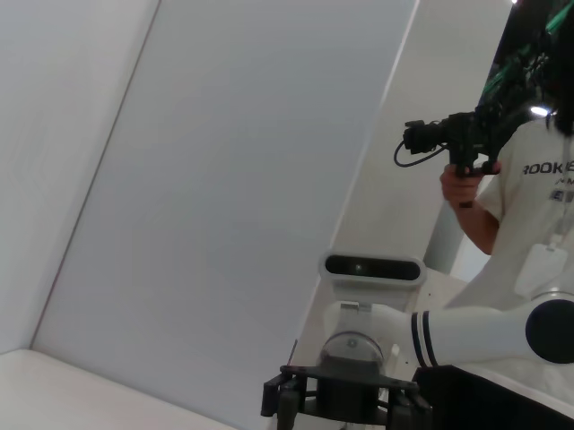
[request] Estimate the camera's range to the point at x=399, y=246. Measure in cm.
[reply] 181.0 centimeters
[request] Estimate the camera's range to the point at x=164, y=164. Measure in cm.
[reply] 85.1 centimeters
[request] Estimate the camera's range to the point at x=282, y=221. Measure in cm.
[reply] 83.5 centimeters
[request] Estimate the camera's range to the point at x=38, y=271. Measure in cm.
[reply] 78.6 centimeters
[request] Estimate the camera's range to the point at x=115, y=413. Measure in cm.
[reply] 72.4 centimeters
